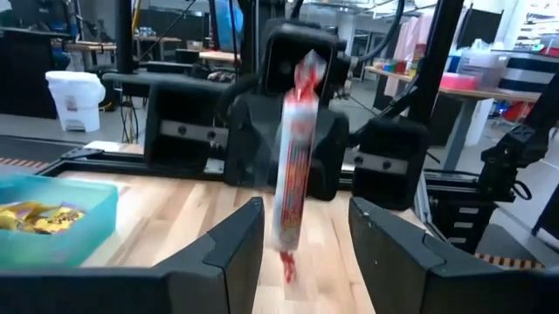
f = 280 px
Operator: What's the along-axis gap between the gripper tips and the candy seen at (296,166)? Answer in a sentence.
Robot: Measured along the approach axis, the fingertips are short of the candy seen at (296,166) by 8 mm.
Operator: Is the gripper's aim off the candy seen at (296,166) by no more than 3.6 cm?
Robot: yes
